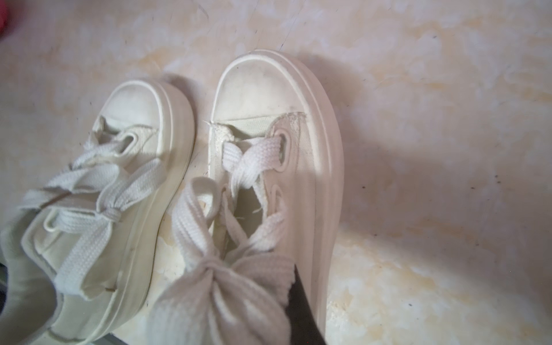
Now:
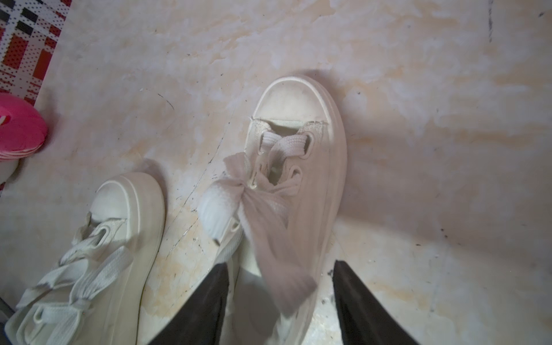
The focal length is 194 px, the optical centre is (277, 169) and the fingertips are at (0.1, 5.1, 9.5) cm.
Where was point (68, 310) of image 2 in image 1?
[96, 219]
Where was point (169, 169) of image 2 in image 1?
[200, 88]
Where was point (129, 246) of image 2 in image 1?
[162, 161]
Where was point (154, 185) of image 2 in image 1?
[184, 101]
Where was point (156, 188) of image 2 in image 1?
[187, 105]
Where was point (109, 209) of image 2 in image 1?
[136, 114]
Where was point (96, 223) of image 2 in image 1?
[112, 131]
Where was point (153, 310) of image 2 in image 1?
[175, 241]
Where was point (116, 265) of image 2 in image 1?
[152, 177]
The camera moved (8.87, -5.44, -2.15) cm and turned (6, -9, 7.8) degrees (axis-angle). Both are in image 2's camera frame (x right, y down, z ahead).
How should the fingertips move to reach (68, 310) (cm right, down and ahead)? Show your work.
In image 1: (96, 219)
Lens distortion: small
Corrected for the turn = (96, 219) rotated by (-6, 9, -7.8) degrees = (149, 254)
Parallax in x = 149 − 68 = 81 px
Pixels from centre = 149 − 277 = -128 px
Depth = (focal length × move right − pixels from centre × move ahead) ÷ parallax = (194 × 8.87 − (-128) × (-2.15)) ÷ 81 = (1720.78 − 275.2) ÷ 81 = 1445.58 ÷ 81 = 17.8 cm
Right of the camera ≈ -19.3 cm
Down from the camera ≈ 12.1 cm
Offset = (right, down, depth) − fingertips = (-19.3, 12.1, 17.8) − (0.1, 5.1, 9.5) = (-19.4, 7.0, 8.3) cm
If I closed now, would that point be between the fingertips? no
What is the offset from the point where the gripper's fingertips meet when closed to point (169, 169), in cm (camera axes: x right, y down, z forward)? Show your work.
In image 1: (200, 88)
Lens distortion: small
Corrected for the turn = (200, 88) rotated by (-6, 9, -7.8) degrees = (227, 122)
Parallax in x = 227 − 169 = 58 px
Pixels from centre = 227 − 277 = -50 px
Depth = (focal length × move right − pixels from centre × move ahead) ÷ parallax = (194 × 8.87 − (-50) × (-2.15)) ÷ 58 = (1720.78 − 107.5) ÷ 58 = 1613.28 ÷ 58 = 27.8 cm
Right of the camera = (x − centre x) × depth ÷ focal length = (169 − 277) × 27.8 ÷ 194 = -15.5 cm
Down from the camera = (y − centre y) × depth ÷ focal length = (169 − 169) × 27.8 ÷ 194 = 0.0 cm
Offset = (right, down, depth) − fingertips = (-15.5, 0.0, 27.8) − (0.1, 5.1, 9.5) = (-15.6, -5.1, 18.3) cm
If I closed now, would that point be between the fingertips? no
